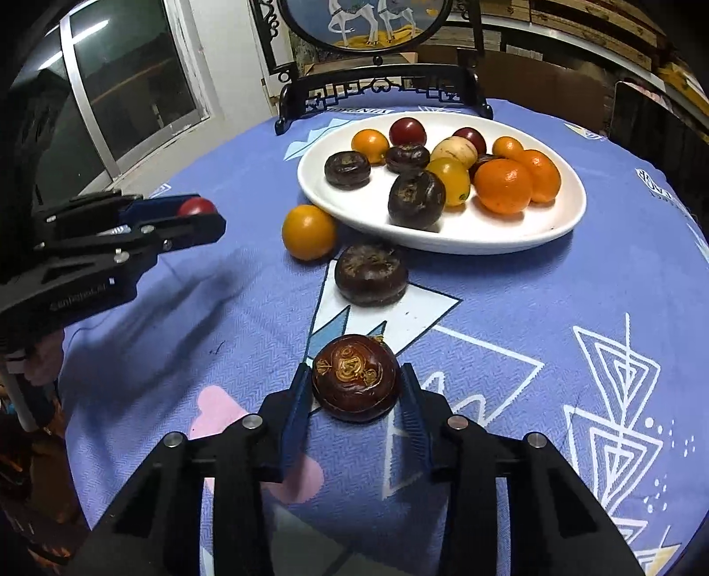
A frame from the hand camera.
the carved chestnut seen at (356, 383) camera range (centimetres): 10.8
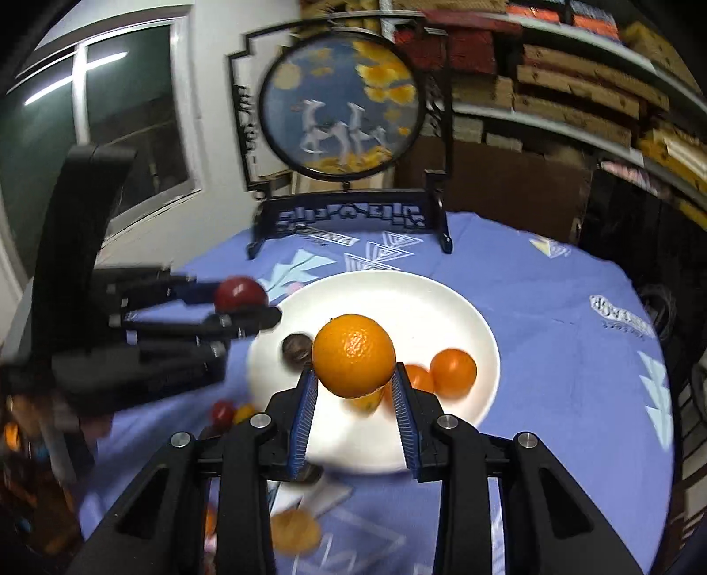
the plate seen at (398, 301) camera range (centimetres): 34.7
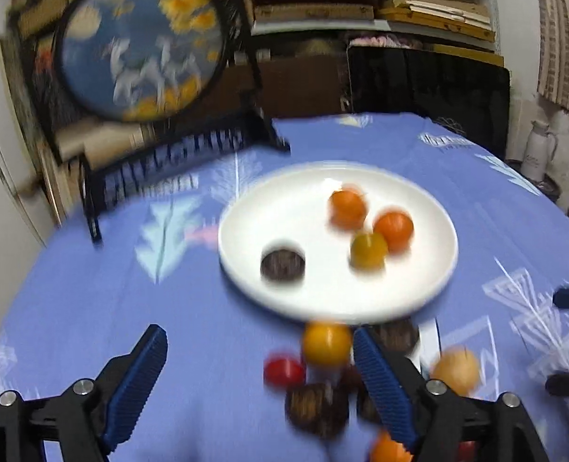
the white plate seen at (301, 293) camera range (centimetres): 25.7
